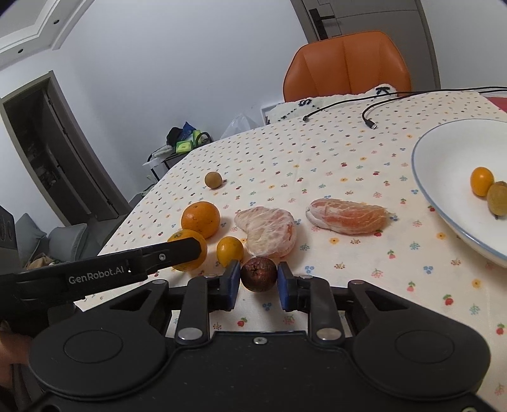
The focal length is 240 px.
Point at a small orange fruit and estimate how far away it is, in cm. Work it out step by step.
Position in the image: (201, 216)
Edges: (184, 210), (219, 225)
Span in the image = sqrt((219 - 184)^2 + (225 - 210)^2) = 38 px
True span ≈ 4.1 cm
Depth = focal length * true span / span in the image = 240 * 4.1 / 38 = 25.9 cm
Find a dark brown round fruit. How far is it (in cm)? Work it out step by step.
Position in the image: (259, 271)
Edges: (258, 257), (258, 292)
Span in the image = 292 - 257 = 35 px
True span ≈ 1.9 cm
Depth = focal length * true span / span in the image = 240 * 1.9 / 35 = 13.0 cm
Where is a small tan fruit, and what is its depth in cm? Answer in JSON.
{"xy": [214, 181], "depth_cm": 34.0}
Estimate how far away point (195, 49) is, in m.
1.459
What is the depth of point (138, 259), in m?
0.121
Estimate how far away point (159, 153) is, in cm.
188.1
